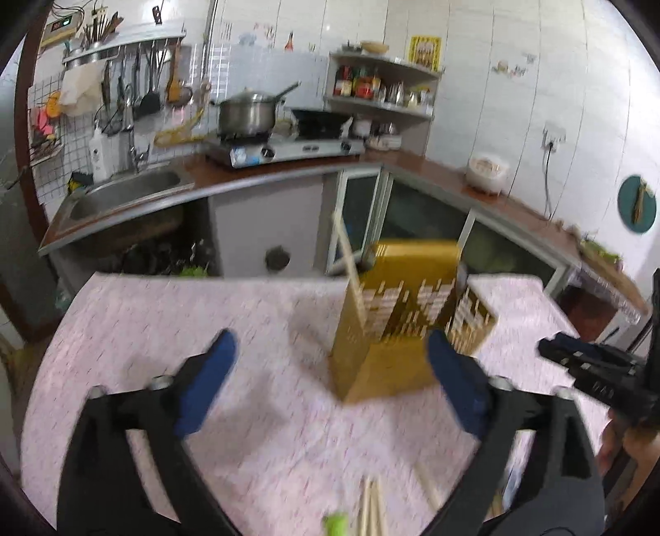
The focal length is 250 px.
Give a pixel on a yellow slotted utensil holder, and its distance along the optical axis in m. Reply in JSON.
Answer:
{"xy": [396, 322], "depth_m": 0.298}

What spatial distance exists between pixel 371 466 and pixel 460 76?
1932 mm

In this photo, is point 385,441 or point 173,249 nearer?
point 385,441

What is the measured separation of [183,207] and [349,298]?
811 millimetres

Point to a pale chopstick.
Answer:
[350,264]

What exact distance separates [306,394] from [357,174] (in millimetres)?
1105

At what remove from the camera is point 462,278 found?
10.43 inches

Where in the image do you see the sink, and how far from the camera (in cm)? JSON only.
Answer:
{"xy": [124, 193], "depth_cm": 68.4}

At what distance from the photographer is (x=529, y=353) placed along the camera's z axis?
0.334 m

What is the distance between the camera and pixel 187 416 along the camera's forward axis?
6.3 cm

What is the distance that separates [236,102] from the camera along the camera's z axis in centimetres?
79.2

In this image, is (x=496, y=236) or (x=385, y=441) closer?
(x=385, y=441)

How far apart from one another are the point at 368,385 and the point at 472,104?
1.756 metres

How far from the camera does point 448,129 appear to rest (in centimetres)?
142.3

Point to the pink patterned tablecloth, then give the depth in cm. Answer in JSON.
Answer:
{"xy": [186, 313], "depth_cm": 32.8}

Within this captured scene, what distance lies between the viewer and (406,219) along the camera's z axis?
1353 millimetres

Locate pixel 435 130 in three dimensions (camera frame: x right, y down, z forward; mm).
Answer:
(738, -925, 1499)

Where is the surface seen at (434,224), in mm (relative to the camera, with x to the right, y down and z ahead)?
(539, -195, 1225)

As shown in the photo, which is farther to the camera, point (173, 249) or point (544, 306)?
point (173, 249)

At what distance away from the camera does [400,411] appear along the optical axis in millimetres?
260

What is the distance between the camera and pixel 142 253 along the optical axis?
0.935 m
